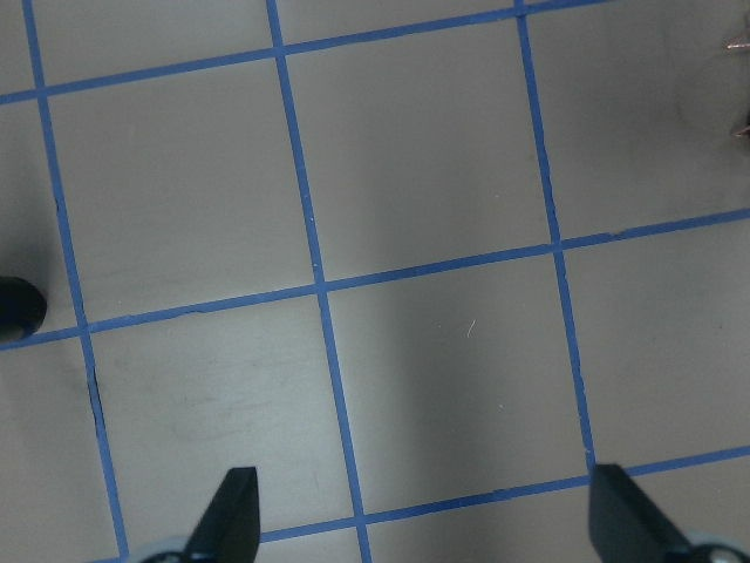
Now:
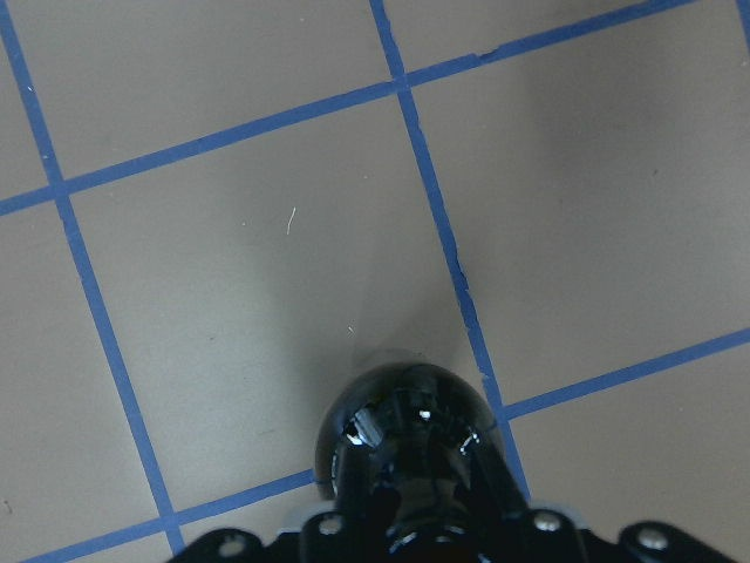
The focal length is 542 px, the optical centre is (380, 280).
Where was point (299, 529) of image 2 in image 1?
on the gripper
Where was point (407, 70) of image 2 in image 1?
[562, 238]
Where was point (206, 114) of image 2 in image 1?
[425, 250]
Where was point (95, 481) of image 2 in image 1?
[313, 486]
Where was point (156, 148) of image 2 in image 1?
[388, 269]
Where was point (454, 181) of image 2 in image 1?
[584, 316]
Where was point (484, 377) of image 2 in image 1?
[587, 451]
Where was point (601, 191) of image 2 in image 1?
[683, 336]
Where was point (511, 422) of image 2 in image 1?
hidden
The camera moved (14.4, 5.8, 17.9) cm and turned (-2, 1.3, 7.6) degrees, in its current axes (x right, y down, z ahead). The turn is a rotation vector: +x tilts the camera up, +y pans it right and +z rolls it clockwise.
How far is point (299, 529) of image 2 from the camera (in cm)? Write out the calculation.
Same point in image 1: it moves with the camera, so can't triangulate
Depth by eye ≈ 11.4 cm
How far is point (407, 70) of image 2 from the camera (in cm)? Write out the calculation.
Same point in image 1: (562, 238)
Lens distortion: small
Corrected for the turn = (562, 238) rotated by (2, -1.3, -7.6) degrees = (541, 196)
Disparity in x = 541 - 407 = 134 px
Pixels from centre = 541 - 380 = 161 px
Depth = (focal length * move right - pixels from centre * move ahead) / disparity = (542 * 14.4 - 161 * 17.9) / 134 = (7804.8 - 2881.9) / 134 = 4922.9 / 134 = 36.7 cm
